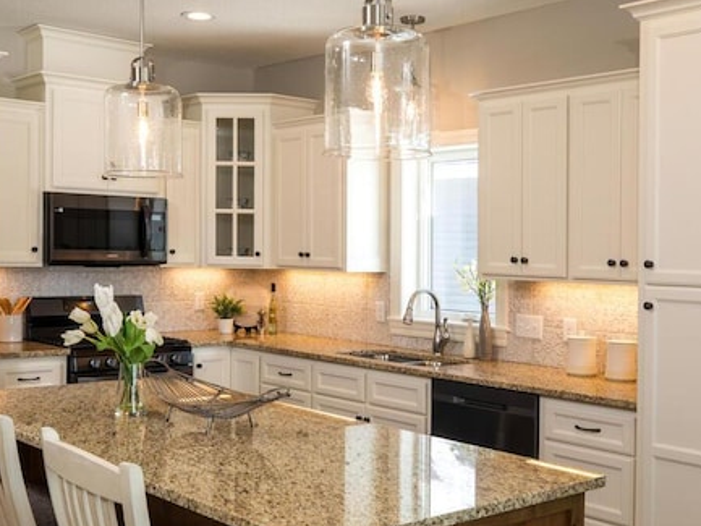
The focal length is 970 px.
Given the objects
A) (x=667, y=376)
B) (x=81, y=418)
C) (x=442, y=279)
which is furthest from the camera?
(x=442, y=279)

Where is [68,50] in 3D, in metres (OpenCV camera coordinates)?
(-1.59, -1.20, 5.40)

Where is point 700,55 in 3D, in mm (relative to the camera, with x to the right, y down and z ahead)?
(1236, -733, 3516)

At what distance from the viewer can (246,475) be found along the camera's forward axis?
2.37 m

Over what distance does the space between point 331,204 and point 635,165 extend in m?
1.96

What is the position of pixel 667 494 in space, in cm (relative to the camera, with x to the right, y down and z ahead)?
(116, 85, 360)

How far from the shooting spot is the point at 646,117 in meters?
3.67

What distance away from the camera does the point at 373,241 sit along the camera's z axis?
18.3ft

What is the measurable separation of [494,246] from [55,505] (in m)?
2.90

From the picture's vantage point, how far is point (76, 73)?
542 centimetres

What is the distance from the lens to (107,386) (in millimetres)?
3756

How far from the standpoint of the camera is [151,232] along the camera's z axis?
18.4 feet

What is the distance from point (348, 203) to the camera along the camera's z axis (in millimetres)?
5474

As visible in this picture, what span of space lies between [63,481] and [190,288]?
415 cm

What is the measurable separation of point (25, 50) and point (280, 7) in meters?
1.61

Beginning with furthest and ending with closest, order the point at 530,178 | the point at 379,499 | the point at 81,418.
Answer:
the point at 530,178 → the point at 81,418 → the point at 379,499

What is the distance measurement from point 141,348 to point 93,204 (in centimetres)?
245

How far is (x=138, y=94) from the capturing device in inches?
125

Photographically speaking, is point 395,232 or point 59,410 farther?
point 395,232

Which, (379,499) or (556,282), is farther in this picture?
(556,282)

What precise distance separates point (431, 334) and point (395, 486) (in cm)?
307

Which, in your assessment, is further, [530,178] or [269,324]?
[269,324]

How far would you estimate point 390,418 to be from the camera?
4.73 meters
